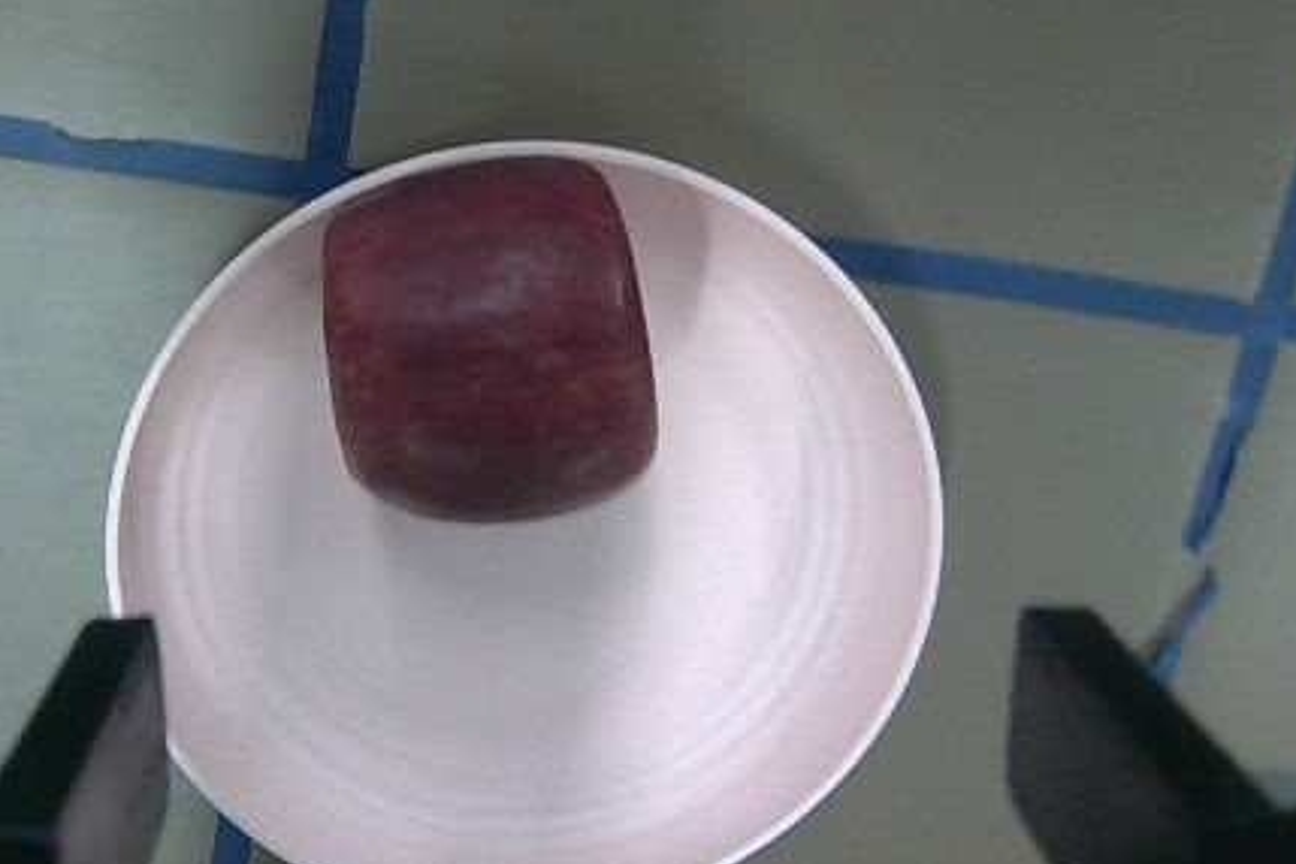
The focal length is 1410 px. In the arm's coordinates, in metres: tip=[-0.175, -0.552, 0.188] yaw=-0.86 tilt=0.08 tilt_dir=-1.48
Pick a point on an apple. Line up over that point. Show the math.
Apple: at (487, 336)
Going straight down, the gripper lands at: (515, 362)
Gap right in the picture ≈ -0.005 m
Gap up in the picture ≈ 0.004 m
Picture right, in the arm's axes = (cos(yaw), sin(yaw)) = (cos(-0.86), sin(-0.86)) = (0.652, -0.758)
Picture up, in the arm's axes = (-sin(yaw), cos(yaw)) = (0.758, 0.652)
Move = gap right · picture right + gap up · picture up = -0.005 · (0.652, -0.758) + 0.004 · (0.758, 0.652) = (0.000, 0.006) m
Goal = tip + move = (-0.175, -0.552) + (0.000, 0.006) = (-0.175, -0.546) m
Distance to move = √(0.000² + 0.006²) = 0.006 m
Lined up to begin with (within 0.02 m)? 0.006 < 0.02, so yes
